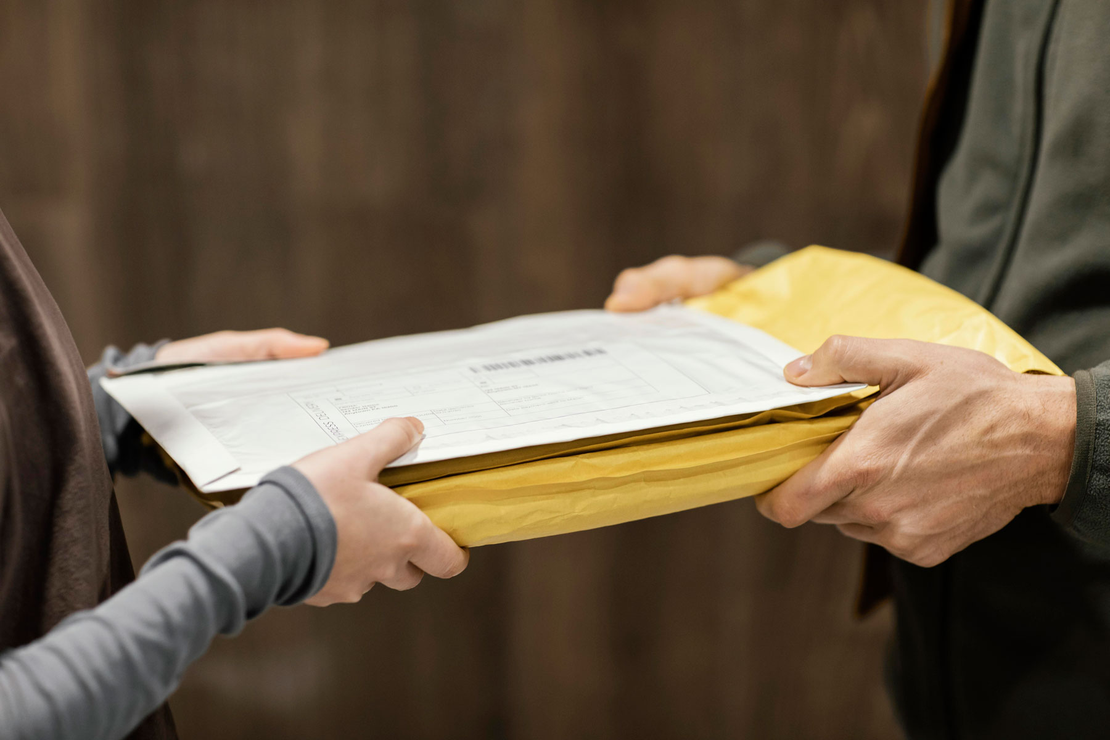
Measured in 3D, the distance from the white shipping document at (467, 388) to the spot at (970, 373) is 8.6 inches.
Measured in 3D, the distance from the spot at (256, 578) to the spot at (702, 413) is 7.1 inches.
Between the white shipping document and the spot at (289, 550), the one more in the foreground is the spot at (289, 550).
The depth of the spot at (970, 373) is 15.4 inches.
Between the spot at (256, 578) and the spot at (702, 413), the one that comes first in depth is the spot at (256, 578).
